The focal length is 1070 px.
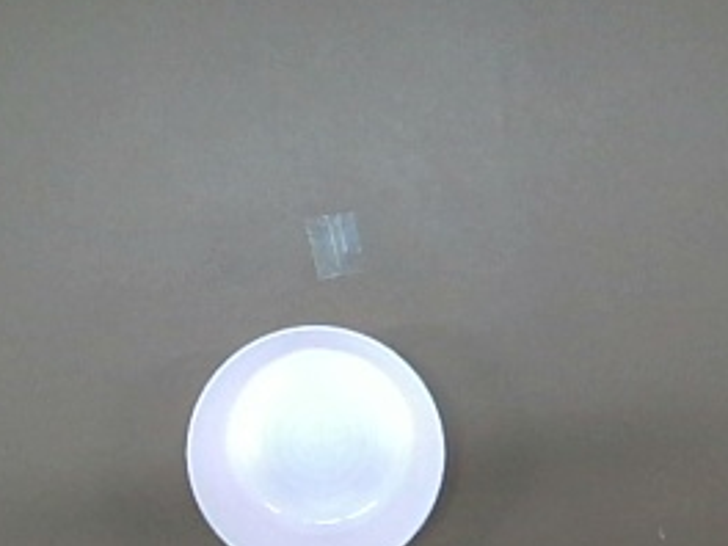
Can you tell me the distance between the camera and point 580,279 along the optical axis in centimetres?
53.5

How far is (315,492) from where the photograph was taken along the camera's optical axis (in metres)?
0.531

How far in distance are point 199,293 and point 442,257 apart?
122 mm

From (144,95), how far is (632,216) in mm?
246

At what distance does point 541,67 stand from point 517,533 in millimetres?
232

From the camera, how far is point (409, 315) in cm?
53.6

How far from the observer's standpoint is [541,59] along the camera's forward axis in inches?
21.05

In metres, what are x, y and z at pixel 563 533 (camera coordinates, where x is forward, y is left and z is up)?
(0.535, -0.102, -0.133)

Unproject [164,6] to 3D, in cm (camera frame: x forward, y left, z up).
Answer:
(53.5, 9.6, 12.6)

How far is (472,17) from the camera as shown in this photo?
535mm

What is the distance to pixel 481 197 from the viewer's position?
53.5 centimetres

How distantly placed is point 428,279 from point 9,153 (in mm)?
215

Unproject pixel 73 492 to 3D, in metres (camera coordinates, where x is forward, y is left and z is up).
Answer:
(0.535, 0.148, -0.112)

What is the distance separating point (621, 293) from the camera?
535mm

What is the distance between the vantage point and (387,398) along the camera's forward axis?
53.0cm

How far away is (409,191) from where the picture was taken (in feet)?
1.756

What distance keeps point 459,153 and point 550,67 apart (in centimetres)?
6.0

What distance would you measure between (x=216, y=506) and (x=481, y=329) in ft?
0.519
